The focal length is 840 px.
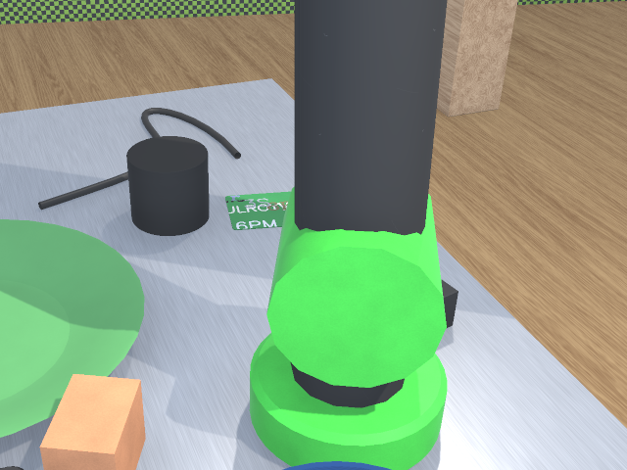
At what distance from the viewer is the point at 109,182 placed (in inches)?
27.66

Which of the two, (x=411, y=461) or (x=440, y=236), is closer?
(x=411, y=461)

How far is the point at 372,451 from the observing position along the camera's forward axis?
0.434 metres

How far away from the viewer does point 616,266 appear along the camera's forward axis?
89.36 inches

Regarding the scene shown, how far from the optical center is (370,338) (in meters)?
0.404

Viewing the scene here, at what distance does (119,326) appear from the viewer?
1.712ft

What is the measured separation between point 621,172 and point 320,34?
258.5cm

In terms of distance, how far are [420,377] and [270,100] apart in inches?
18.63

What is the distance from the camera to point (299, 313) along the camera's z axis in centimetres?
39.9

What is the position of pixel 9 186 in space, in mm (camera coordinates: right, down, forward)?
(-258, -41, 700)

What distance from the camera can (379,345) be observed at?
1.332 feet

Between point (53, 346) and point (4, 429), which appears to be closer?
point (4, 429)

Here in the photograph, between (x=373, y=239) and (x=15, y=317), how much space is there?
0.282 metres

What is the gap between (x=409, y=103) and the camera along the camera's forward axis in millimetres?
360

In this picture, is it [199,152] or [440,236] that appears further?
[440,236]

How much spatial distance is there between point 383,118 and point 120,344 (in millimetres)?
236

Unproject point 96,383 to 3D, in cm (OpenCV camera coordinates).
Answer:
(-11.5, 7.9, 44.0)
